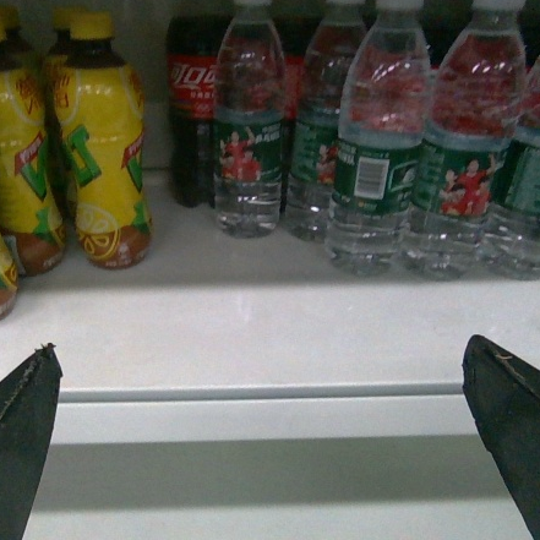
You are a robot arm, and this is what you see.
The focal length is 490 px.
Is the green label seen at (372,181) on the left or right of the gripper as seen in the photo? right
Along the approach direction, how far is the green label seen at (372,181) past the fingertips, in centimetres? about 27.8cm
